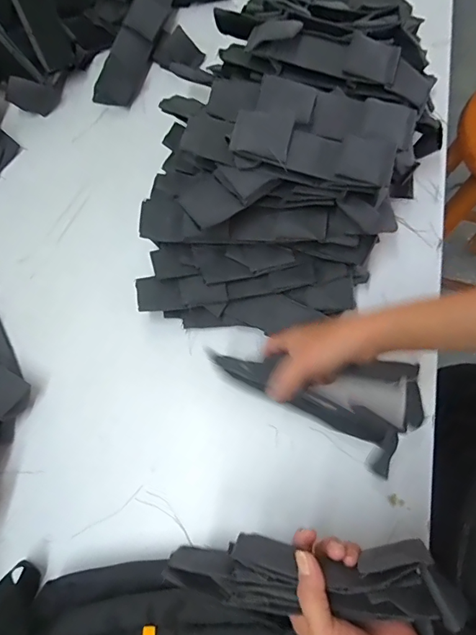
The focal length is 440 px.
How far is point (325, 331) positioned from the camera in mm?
413

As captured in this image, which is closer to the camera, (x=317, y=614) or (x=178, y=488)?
(x=317, y=614)

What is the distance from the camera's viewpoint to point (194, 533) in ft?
1.493

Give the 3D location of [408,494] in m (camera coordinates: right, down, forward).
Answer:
(0.184, 0.191, 0.462)

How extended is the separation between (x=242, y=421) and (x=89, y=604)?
22.7cm

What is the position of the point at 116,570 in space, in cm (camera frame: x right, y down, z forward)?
(-11.6, 24.1, 40.9)

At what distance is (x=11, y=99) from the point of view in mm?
625

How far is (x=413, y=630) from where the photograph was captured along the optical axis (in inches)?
11.53

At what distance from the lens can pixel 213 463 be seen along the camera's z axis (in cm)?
48.5

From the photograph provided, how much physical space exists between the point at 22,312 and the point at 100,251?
0.120 m

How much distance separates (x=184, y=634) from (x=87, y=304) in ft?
1.206

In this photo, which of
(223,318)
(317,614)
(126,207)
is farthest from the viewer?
(126,207)

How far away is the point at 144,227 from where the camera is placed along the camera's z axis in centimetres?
48.3

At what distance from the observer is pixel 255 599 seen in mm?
309

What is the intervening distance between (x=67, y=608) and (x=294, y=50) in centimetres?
57.6

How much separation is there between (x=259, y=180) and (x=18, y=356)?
347mm

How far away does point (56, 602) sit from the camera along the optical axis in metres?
0.391

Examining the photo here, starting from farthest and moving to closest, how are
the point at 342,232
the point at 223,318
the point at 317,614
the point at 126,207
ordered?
the point at 126,207
the point at 223,318
the point at 342,232
the point at 317,614

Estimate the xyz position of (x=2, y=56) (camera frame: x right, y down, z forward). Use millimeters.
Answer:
(-320, -354, 630)

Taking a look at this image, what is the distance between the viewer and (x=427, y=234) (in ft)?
1.838

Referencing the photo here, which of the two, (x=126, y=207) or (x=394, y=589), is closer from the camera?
(x=394, y=589)

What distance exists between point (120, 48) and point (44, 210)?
0.247 metres

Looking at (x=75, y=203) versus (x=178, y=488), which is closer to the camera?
(x=178, y=488)
